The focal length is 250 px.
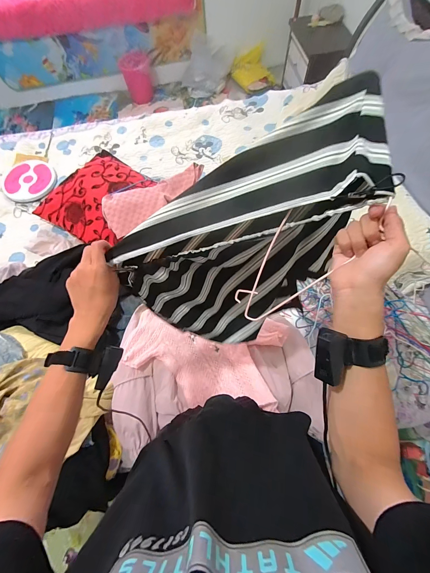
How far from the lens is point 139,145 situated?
1.36m

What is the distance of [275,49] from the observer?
2.04 meters

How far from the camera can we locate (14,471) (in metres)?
0.30

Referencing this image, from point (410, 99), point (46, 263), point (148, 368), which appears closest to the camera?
point (148, 368)

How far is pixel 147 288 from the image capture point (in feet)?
1.59

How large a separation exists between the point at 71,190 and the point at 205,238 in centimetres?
87.5

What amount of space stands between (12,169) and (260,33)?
6.877 ft

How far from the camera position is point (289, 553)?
0.21m

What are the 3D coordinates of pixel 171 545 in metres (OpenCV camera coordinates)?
(-0.039, 0.235, 0.232)

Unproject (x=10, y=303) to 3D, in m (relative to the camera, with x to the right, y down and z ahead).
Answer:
(-0.643, 0.053, 0.801)

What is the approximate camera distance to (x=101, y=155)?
3.988 feet

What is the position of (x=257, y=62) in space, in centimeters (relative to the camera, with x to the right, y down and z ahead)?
(35.2, -186.9, 212.8)

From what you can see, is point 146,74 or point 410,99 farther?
point 146,74

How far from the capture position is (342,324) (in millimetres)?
336

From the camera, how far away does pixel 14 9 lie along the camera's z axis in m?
1.60

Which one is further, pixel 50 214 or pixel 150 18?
pixel 150 18

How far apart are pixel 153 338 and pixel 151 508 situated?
566 millimetres

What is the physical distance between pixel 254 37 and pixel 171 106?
865 millimetres

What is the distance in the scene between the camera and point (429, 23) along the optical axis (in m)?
1.02

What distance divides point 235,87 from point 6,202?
1.94 metres

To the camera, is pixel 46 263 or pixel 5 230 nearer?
pixel 46 263

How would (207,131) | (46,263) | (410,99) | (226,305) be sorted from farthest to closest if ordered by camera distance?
(207,131) > (410,99) > (46,263) > (226,305)

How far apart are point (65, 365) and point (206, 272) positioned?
0.30 m
